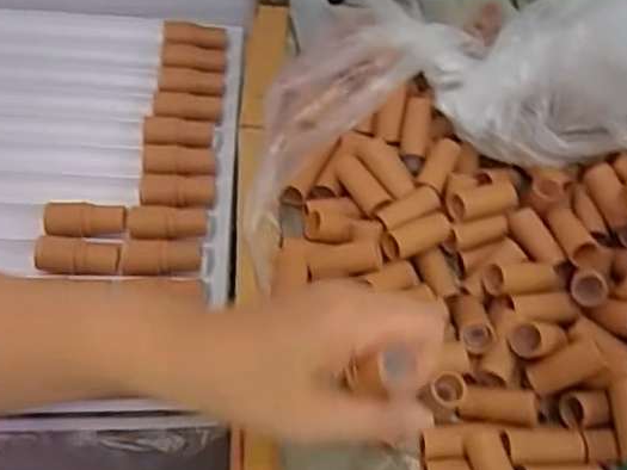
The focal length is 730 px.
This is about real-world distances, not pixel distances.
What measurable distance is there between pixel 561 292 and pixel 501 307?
45 mm

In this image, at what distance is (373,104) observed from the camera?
48.3 centimetres

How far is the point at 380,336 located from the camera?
0.322 meters

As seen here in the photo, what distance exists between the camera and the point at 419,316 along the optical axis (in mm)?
325

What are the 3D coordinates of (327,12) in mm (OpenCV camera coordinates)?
(12, -182, 579)

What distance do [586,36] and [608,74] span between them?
0.098 feet

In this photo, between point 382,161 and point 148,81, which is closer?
point 382,161

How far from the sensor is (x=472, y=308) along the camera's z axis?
0.477m

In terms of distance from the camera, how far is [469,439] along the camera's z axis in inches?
17.08

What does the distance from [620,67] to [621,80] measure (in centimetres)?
1.1

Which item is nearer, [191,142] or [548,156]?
[548,156]

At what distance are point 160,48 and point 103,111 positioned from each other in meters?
0.084

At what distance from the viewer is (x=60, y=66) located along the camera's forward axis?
25.16 inches

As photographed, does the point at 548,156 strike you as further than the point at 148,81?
No

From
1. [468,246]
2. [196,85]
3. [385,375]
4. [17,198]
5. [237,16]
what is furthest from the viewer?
[237,16]

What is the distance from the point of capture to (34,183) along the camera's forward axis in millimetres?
563

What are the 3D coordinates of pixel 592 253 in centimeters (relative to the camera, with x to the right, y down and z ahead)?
(18.6, 1.2, 48.0)

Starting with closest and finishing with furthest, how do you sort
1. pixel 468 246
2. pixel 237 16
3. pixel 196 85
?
pixel 468 246 → pixel 196 85 → pixel 237 16

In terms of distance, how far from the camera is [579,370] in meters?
0.441

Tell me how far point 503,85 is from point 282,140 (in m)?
0.165

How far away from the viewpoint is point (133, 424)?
0.650 meters

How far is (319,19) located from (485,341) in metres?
0.296

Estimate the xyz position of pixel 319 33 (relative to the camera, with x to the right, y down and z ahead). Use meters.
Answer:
(0.005, -0.159, 0.562)
